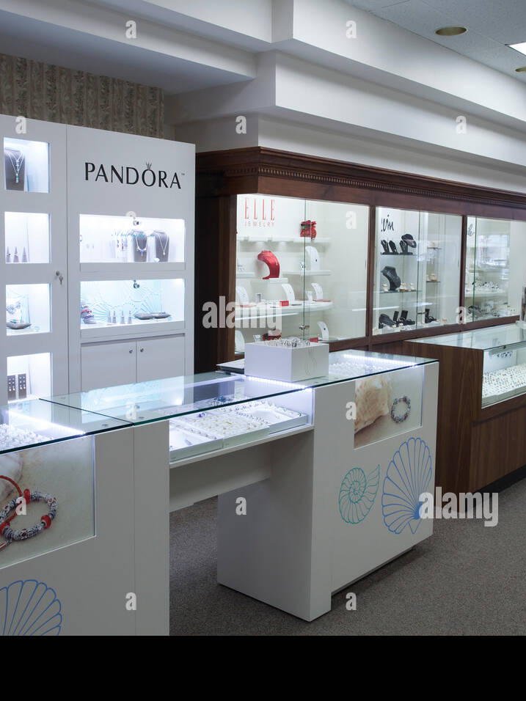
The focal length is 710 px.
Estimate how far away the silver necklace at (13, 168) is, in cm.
417.2
